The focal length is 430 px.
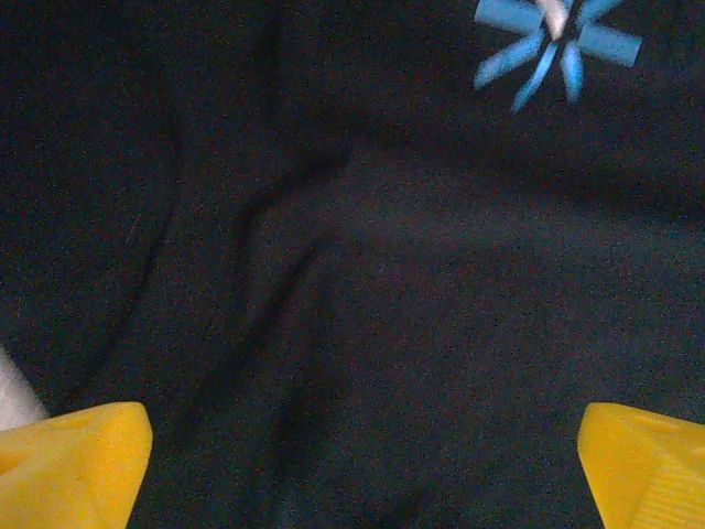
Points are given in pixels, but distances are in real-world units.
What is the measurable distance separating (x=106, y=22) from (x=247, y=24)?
0.128 ft

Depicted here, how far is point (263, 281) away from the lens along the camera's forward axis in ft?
0.48

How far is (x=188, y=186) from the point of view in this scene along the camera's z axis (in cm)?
13.5

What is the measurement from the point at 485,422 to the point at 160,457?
0.13 meters

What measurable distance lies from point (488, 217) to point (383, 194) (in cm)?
4.2

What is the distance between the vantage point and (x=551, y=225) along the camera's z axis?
0.551 ft

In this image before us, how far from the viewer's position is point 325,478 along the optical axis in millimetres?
168

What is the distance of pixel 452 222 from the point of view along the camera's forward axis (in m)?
0.16

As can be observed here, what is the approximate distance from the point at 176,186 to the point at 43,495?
3.62 inches

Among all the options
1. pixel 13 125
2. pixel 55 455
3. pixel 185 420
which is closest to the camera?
pixel 55 455

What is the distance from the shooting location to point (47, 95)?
122 mm

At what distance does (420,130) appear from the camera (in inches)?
5.83

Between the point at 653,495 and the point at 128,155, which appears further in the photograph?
the point at 128,155

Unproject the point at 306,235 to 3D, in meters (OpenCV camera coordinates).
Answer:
(-0.017, -0.010, 0.147)

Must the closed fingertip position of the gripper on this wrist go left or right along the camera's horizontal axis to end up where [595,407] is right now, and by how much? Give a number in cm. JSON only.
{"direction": "right", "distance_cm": 4.7}

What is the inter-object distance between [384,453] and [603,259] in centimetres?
11.9

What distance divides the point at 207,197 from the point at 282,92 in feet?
0.13

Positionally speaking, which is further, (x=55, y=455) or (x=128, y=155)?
(x=128, y=155)

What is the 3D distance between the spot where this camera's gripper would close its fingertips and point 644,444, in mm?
52

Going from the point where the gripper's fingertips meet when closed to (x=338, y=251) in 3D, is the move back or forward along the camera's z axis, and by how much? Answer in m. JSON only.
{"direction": "forward", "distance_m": 0.058}

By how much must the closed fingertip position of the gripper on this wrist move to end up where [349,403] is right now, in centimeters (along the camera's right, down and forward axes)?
(-0.4, 1.8, 7.1)

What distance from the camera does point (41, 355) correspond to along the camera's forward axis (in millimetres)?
135

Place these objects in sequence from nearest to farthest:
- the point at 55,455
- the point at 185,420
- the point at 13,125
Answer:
the point at 55,455
the point at 13,125
the point at 185,420

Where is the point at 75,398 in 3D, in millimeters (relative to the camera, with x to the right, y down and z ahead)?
(-93, 44, 141)

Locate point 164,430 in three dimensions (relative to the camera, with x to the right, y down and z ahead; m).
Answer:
(-0.067, 0.058, 0.150)

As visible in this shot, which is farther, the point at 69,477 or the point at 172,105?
the point at 172,105

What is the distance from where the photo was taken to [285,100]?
0.14 m
